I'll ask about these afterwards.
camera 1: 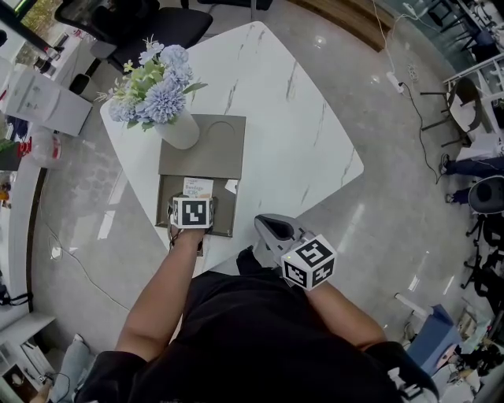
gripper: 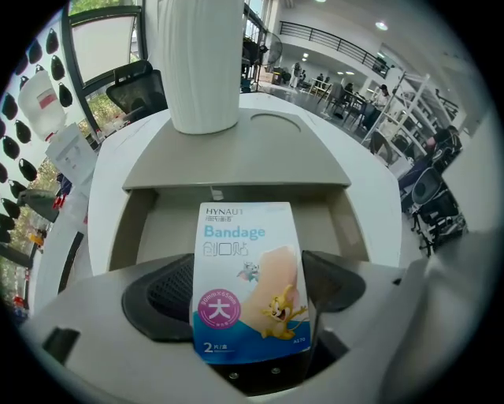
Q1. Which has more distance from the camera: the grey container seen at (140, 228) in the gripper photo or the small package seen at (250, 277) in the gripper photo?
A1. the grey container

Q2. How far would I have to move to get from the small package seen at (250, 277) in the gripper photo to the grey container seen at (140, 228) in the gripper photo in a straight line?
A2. ~11.3 centimetres

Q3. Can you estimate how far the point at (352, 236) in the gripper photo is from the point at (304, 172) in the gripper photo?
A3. ~8.8 centimetres

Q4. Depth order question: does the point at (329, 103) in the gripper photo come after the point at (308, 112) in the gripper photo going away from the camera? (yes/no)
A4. yes

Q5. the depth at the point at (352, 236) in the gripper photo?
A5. ~10.2 centimetres

